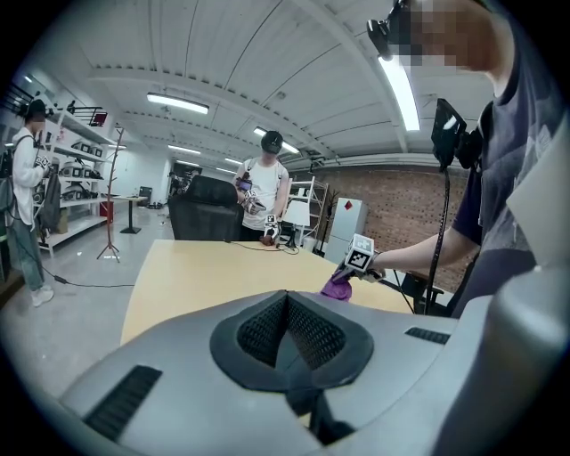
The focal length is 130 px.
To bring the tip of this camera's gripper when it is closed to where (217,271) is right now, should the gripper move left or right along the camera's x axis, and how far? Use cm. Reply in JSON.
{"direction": "left", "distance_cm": 27.9}

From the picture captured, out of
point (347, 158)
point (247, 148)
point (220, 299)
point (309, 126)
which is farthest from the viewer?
point (247, 148)

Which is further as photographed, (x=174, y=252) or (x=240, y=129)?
(x=240, y=129)

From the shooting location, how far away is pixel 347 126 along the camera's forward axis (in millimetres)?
2153

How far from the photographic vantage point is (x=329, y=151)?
3274 millimetres

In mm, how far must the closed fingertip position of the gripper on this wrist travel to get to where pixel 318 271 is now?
651

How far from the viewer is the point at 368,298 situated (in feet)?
1.604

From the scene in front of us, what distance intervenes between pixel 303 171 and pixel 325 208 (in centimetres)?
162.5

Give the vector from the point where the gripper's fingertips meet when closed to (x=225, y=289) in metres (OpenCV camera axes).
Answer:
(-0.205, 0.153, 0.290)

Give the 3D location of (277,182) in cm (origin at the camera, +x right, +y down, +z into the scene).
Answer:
(-6.6, -36.5, 107.6)

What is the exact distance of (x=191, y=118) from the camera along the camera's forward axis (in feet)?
7.867

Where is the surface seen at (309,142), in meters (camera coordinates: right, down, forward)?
(0.564, -1.969, 2.852)

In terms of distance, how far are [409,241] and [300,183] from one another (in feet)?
9.618

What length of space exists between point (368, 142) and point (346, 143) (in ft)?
1.667

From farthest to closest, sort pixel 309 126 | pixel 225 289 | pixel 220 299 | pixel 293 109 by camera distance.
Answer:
pixel 309 126, pixel 293 109, pixel 225 289, pixel 220 299

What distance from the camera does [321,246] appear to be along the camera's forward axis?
3.431m

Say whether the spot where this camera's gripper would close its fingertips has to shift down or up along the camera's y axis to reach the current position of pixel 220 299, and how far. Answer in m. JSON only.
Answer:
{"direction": "down", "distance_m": 0.163}

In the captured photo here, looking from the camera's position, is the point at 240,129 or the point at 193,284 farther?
the point at 240,129

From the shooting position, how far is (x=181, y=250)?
554 mm

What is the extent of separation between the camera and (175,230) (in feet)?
2.177

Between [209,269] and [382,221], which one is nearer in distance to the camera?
[209,269]

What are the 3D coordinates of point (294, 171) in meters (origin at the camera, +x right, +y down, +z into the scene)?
(0.321, -2.000, 4.678)

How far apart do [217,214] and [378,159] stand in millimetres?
3134

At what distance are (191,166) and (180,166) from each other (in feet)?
1.616

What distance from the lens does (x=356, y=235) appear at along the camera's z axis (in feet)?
1.275

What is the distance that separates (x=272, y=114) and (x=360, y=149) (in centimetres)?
221.6

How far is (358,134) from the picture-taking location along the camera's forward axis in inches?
88.88
